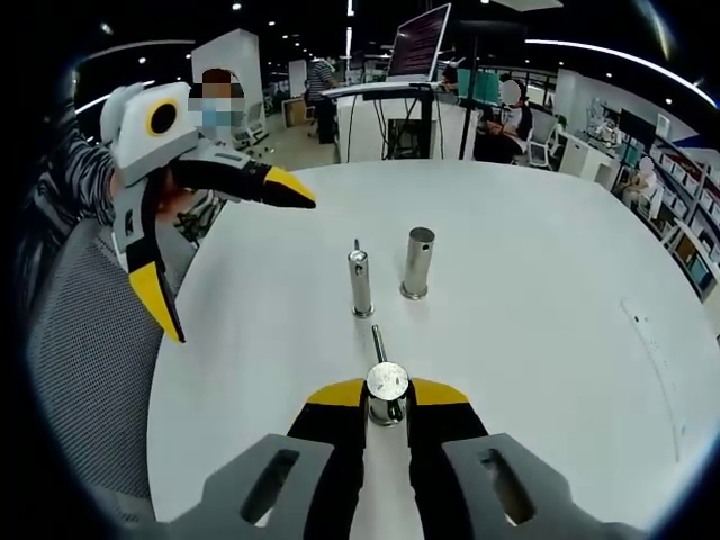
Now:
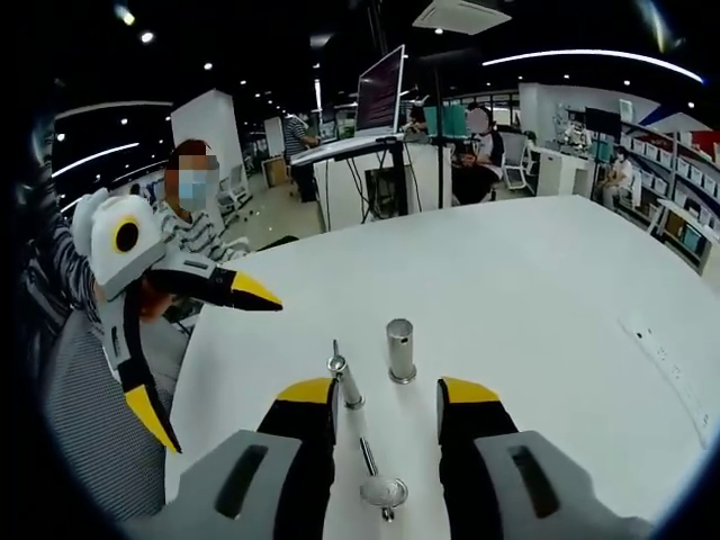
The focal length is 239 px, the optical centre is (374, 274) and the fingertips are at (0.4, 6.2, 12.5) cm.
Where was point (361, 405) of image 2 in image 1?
[370, 314]
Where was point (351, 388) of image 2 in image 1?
[365, 293]
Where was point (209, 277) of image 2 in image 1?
[242, 168]
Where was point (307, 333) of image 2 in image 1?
[325, 243]
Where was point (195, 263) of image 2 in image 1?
[227, 155]
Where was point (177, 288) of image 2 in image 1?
[202, 182]
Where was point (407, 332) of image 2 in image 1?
[429, 239]
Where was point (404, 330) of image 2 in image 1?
[425, 237]
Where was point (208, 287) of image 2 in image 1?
[240, 177]
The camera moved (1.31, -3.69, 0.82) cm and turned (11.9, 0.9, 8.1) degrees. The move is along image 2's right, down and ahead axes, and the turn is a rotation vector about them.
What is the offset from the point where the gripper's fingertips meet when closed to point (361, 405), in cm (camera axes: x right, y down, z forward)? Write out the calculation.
Same point in image 1: (370, 314)
Lens distortion: too large to triangulate
Estimated depth ~ 18.2 cm
Right of the camera ~ -1.1 cm
Down from the camera ~ 11.2 cm
From the fingertips = (right, down, depth) - fingertips = (-1.1, 11.2, 18.2) - (0.4, 6.2, 12.5) = (-1.5, 5.0, 5.7) cm
If I closed now, would that point be between the fingertips? no
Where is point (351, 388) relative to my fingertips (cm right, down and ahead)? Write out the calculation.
Same point in image 1: (365, 293)
Lens distortion: too large to triangulate
Estimated depth ~ 16.2 cm
Right of the camera ~ -1.7 cm
Down from the camera ~ 8.4 cm
From the fingertips = (right, down, depth) - fingertips = (-1.7, 8.4, 16.2) - (0.4, 6.2, 12.5) = (-2.1, 2.2, 3.7) cm
If I closed now, would that point be between the fingertips? no
